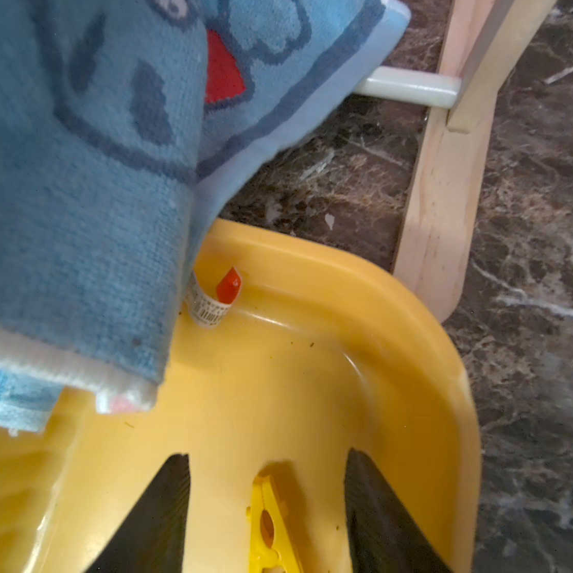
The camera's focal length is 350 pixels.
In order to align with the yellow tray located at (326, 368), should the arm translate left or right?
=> I'd say right.
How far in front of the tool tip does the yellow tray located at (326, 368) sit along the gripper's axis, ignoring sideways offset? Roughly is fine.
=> 2 inches or so.
